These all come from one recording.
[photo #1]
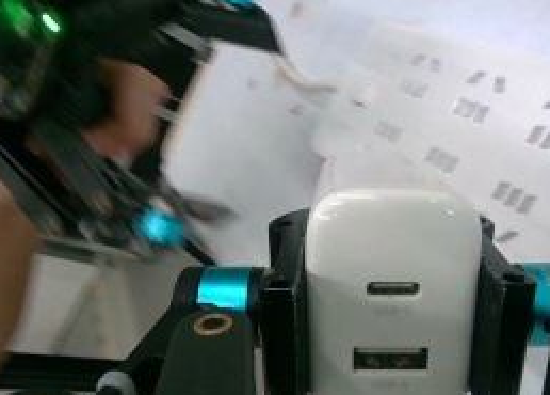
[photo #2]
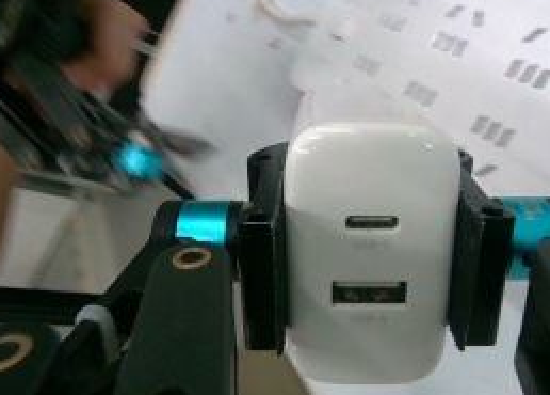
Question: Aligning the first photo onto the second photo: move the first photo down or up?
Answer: up

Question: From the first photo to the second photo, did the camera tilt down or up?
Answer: down

